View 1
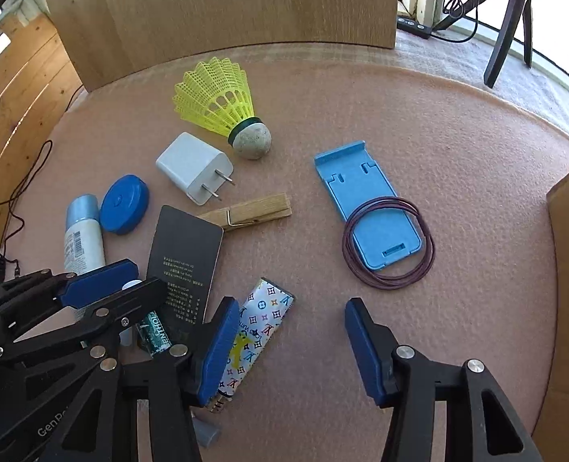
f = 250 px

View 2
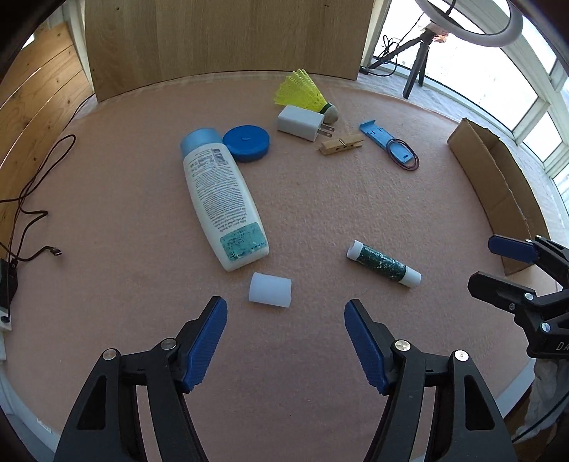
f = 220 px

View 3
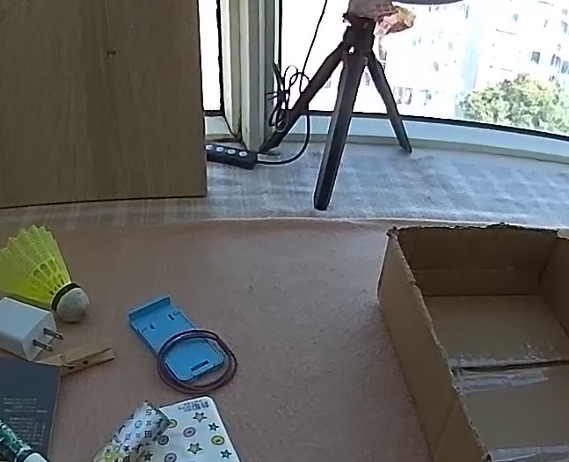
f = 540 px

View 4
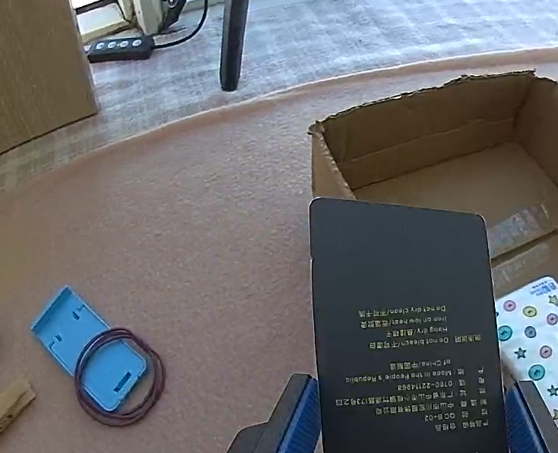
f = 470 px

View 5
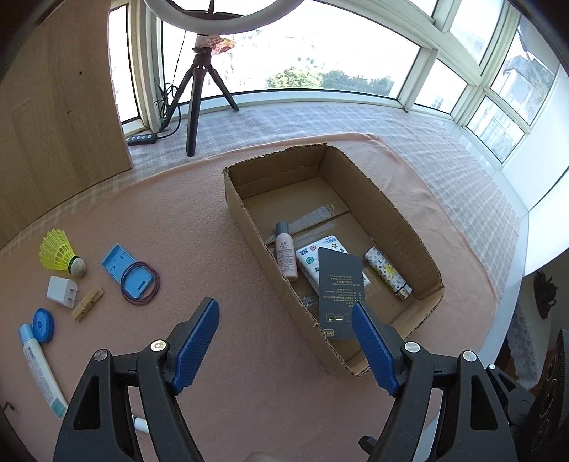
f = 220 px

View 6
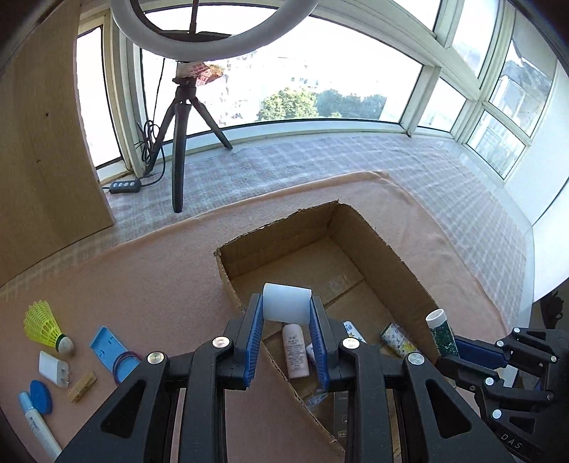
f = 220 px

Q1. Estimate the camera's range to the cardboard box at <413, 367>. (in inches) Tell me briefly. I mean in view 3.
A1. Approximately 13.5 inches.

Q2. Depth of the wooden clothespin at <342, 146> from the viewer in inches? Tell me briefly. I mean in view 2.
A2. About 8.7 inches from the camera.

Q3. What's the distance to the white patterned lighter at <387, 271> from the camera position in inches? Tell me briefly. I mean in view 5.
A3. 10.1 inches from the camera.

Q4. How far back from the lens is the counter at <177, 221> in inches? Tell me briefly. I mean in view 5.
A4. About 10.5 inches from the camera.

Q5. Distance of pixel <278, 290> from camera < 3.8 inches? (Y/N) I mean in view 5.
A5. N

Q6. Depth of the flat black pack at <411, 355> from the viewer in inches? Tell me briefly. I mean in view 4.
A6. The flat black pack at <411, 355> sits about 4.4 inches away.

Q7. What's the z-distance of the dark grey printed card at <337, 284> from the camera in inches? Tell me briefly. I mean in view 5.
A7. I'd say 8.5 inches.

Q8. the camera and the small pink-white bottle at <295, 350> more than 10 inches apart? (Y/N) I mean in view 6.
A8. N

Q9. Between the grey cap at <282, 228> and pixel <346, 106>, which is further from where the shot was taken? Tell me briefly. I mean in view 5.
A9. Pixel <346, 106> sits farther back.

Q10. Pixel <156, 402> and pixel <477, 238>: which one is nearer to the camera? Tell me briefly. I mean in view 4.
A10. That would be pixel <477, 238>.

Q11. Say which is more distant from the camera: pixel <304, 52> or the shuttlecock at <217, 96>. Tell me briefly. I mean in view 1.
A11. Looks like pixel <304, 52>.

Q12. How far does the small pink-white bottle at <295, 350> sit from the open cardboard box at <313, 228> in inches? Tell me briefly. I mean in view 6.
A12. My estimate is 5.9 inches.

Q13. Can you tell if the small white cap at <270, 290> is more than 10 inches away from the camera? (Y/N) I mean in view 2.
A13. N

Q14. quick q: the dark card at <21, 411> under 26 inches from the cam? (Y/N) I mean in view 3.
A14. Y

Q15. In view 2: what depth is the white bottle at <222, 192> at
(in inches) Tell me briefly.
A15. 6.4 inches or so.

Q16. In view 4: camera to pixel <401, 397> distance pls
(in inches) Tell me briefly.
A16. About 4.3 inches.

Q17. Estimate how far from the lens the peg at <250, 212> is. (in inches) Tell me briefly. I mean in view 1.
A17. It's about 5.4 inches away.

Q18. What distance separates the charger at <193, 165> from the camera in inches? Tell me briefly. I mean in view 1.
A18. That's 5.8 inches.

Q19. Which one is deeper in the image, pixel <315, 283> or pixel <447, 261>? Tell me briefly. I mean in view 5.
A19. Looks like pixel <447, 261>.

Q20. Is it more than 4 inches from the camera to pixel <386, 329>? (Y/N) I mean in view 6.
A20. Y

